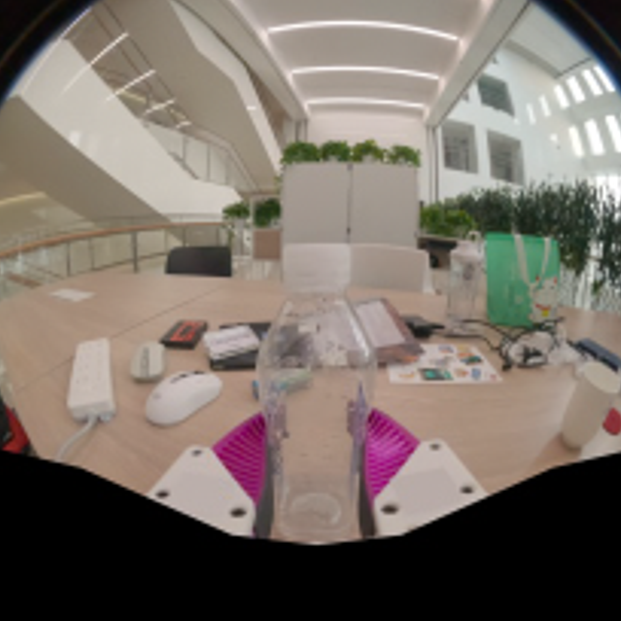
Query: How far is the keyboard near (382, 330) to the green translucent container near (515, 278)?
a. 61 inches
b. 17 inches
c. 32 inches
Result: b
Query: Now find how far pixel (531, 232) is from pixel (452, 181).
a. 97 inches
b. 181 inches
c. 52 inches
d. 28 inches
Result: b
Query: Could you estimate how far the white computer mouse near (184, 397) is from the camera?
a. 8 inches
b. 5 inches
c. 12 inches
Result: c
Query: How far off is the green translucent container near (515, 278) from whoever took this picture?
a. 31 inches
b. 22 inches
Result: b
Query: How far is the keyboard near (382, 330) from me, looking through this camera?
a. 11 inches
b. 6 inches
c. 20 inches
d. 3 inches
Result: c
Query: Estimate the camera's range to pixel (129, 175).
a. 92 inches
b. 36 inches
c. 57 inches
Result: a
